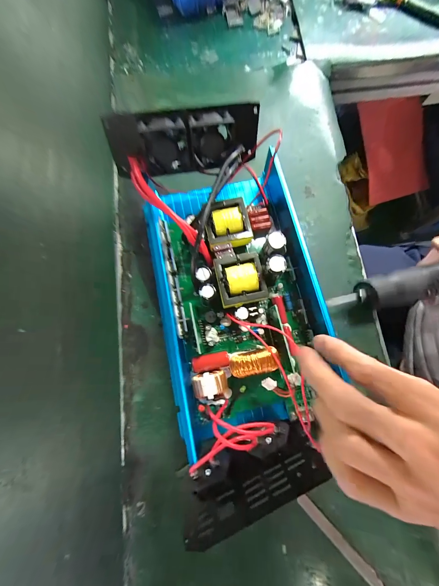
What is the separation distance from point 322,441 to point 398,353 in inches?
13.52

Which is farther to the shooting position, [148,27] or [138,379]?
[148,27]

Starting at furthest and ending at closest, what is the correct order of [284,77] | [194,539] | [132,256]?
[284,77] > [132,256] > [194,539]

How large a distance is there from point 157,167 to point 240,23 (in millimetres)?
330

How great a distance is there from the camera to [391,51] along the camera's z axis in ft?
1.12

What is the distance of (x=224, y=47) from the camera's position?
324 millimetres

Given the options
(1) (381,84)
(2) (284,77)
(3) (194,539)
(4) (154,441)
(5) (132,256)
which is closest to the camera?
(3) (194,539)

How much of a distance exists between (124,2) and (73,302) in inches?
40.15

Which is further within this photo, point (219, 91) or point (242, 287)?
point (219, 91)

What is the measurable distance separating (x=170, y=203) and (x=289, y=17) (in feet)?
1.22

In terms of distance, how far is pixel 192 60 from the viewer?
0.32 m

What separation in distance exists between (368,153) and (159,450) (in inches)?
44.31

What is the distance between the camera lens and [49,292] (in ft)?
3.09

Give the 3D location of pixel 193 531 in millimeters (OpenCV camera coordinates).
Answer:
(-21, 191, 178)

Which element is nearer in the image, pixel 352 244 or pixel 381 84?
pixel 352 244

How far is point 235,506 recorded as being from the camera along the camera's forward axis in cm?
18.5

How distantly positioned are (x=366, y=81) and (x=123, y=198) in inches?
16.39

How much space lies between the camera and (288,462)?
196 mm

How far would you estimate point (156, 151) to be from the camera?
200 mm

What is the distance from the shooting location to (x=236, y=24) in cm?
33.6

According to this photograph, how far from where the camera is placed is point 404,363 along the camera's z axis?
0.34m

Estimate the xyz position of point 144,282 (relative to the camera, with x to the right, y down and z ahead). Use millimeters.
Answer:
(-85, -12, 250)

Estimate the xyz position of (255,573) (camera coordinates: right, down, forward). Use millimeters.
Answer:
(41, 323, 255)
